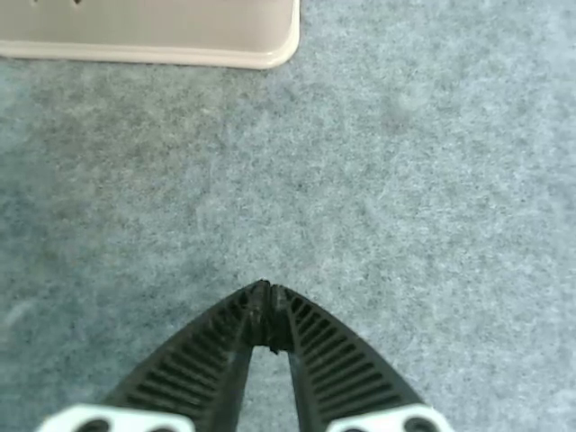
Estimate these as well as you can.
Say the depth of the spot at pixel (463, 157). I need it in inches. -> Somewhere near 7 inches.
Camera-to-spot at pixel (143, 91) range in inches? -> Maybe 7 inches.
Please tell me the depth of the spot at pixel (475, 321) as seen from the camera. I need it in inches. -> 6 inches from the camera.
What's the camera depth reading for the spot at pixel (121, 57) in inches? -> 7 inches, roughly.
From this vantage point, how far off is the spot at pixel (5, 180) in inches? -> About 6 inches from the camera.
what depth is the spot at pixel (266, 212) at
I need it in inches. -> It's 6 inches away.
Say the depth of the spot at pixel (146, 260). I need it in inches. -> Looks like 6 inches.
